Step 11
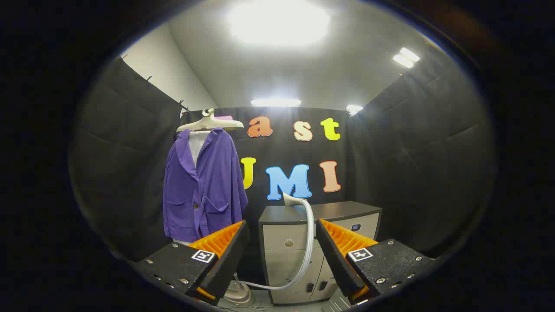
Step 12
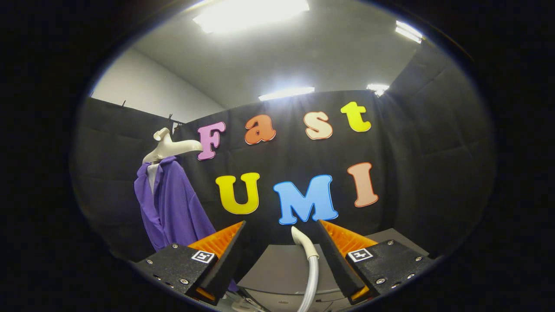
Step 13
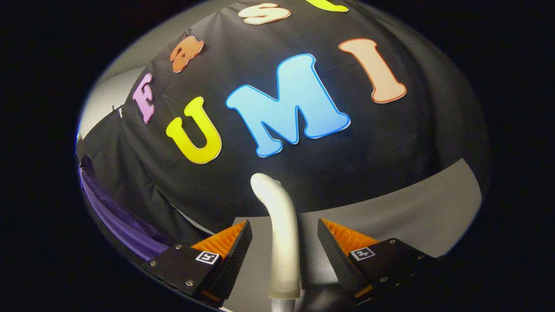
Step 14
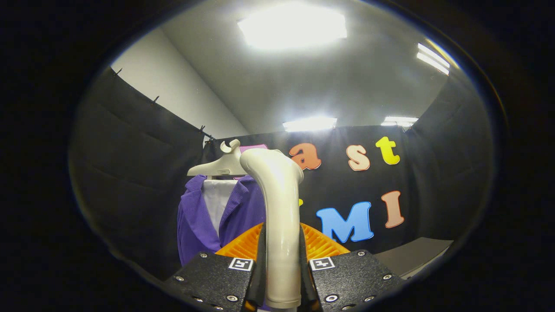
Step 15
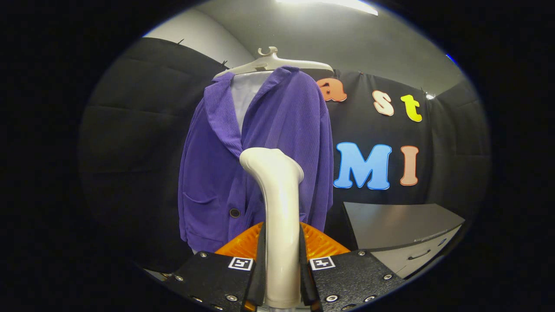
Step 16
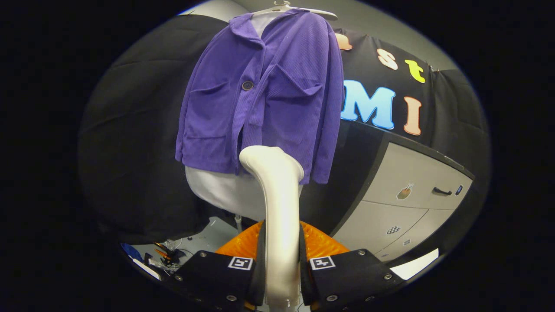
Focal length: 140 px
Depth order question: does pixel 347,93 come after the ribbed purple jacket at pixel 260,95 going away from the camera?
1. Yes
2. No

1

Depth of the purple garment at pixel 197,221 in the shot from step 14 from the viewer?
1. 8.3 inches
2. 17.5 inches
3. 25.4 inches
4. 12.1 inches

4

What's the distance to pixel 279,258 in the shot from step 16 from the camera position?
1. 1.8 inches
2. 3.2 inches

2

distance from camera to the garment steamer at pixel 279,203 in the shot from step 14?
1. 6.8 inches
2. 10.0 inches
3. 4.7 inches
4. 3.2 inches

3

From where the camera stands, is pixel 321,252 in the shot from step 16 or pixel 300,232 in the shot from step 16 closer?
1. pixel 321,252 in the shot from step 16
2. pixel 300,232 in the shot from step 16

1

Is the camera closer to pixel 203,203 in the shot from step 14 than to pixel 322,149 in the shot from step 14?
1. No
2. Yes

2

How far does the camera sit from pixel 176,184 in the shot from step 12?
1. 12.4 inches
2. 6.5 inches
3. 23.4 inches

1

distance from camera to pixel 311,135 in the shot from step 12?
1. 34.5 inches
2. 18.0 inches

1

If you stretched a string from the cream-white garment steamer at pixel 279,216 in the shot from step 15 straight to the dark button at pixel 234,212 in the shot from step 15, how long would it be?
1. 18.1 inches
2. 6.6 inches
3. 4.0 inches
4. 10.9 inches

2

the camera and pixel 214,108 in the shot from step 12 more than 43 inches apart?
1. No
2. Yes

2

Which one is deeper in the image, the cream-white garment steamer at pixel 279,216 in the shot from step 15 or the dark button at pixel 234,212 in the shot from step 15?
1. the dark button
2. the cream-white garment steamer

1

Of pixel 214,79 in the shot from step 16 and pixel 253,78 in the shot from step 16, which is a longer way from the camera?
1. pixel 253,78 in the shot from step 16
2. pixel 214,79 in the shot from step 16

2

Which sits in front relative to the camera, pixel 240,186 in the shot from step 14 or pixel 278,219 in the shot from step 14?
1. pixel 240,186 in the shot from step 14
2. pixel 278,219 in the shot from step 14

2

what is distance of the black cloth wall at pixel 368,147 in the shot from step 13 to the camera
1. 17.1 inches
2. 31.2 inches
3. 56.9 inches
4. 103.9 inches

1

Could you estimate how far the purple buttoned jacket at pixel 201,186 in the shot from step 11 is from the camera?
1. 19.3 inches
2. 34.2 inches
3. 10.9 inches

1

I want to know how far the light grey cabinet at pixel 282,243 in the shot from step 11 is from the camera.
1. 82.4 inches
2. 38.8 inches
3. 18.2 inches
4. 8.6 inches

3

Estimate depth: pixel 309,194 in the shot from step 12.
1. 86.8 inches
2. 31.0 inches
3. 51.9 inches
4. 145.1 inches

2

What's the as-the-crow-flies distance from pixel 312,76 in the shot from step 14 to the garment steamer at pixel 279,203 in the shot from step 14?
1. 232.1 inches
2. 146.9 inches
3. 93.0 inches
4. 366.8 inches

3

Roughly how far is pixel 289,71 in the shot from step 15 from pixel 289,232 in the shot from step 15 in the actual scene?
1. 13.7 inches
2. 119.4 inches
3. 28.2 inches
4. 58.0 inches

1

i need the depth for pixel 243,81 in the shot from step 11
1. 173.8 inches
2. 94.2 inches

2

